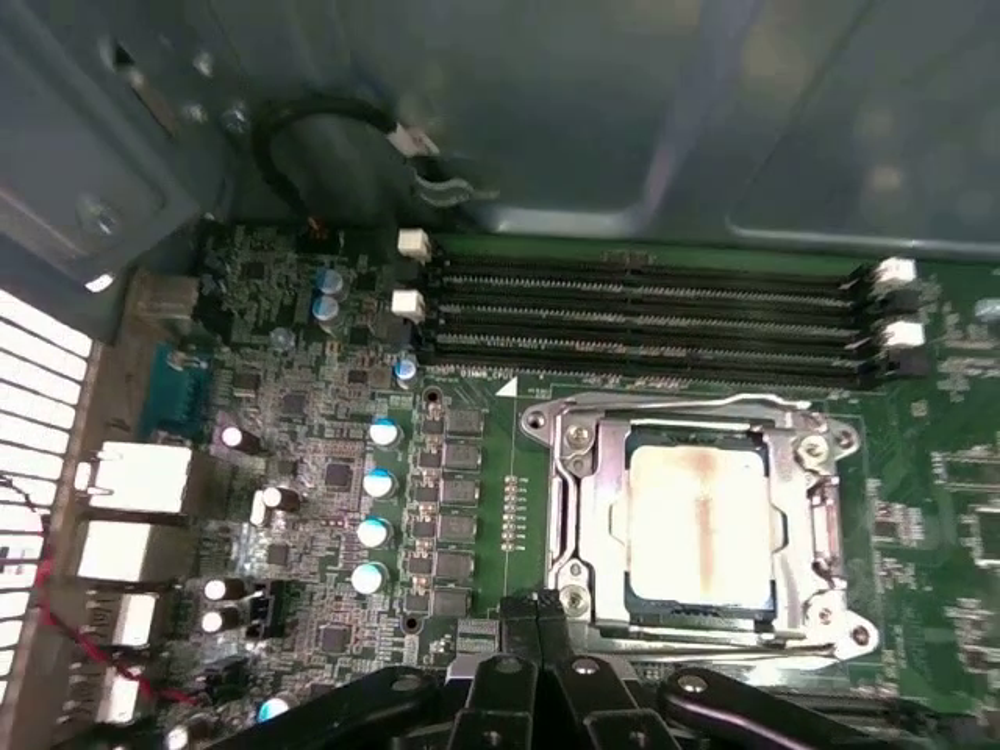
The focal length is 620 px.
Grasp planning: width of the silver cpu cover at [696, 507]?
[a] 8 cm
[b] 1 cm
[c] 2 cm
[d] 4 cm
a
